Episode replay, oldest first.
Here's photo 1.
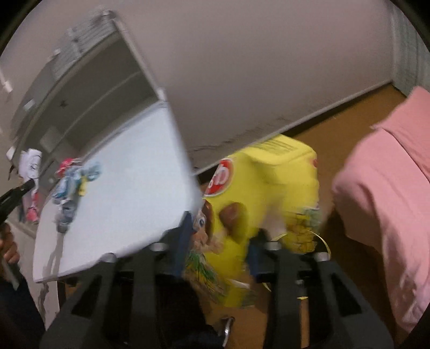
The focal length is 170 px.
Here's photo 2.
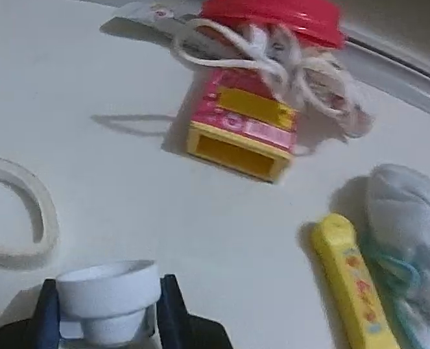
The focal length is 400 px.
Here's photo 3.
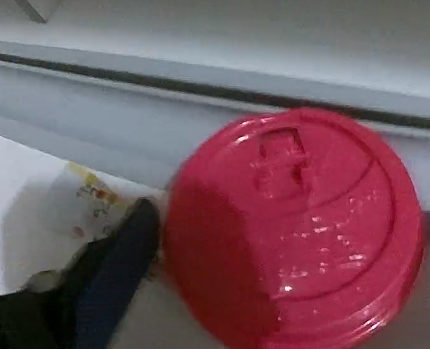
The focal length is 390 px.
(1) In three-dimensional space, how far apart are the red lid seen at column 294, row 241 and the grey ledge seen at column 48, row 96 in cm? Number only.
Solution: 13.2
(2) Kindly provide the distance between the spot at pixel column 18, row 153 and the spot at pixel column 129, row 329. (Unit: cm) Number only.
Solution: 9.4
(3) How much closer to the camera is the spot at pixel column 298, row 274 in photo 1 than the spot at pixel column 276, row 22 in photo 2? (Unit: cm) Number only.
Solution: 11.0
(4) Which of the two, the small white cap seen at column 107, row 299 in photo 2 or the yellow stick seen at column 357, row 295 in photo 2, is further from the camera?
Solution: yellow stick
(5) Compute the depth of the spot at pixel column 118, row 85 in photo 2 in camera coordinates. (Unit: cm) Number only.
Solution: 19.0
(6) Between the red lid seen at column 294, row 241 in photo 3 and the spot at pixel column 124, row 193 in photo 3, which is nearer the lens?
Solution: red lid seen at column 294, row 241 in photo 3
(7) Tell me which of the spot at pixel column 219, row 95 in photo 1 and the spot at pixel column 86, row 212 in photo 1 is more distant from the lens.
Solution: spot at pixel column 219, row 95 in photo 1
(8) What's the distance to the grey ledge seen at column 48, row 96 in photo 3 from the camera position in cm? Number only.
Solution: 17.0
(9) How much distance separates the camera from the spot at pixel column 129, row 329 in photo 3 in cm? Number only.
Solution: 12.7
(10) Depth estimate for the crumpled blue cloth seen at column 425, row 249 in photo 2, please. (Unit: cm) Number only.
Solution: 13.1
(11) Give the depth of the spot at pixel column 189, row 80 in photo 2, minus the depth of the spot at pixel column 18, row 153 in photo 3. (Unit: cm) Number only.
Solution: 3.3
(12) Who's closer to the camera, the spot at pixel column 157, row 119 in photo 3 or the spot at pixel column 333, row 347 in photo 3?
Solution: spot at pixel column 333, row 347 in photo 3
